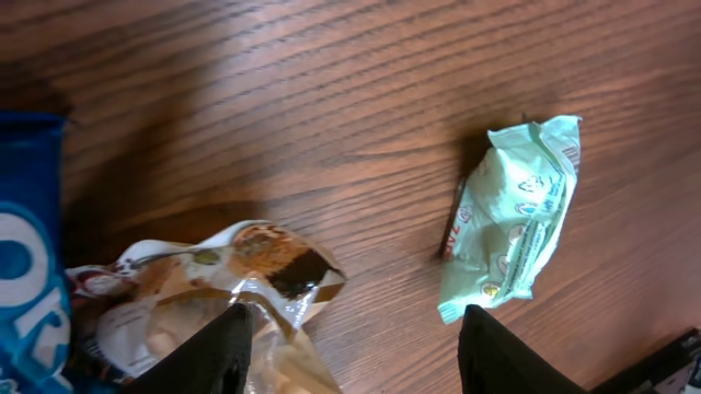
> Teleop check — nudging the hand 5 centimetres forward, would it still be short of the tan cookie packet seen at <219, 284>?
nope
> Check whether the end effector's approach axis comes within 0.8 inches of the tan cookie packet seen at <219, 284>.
nope
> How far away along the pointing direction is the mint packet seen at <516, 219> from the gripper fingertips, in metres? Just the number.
0.094
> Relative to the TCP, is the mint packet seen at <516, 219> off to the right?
yep
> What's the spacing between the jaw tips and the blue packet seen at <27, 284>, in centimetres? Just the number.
10.1
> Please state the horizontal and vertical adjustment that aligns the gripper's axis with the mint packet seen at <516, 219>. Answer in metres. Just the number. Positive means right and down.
0.088, 0.021
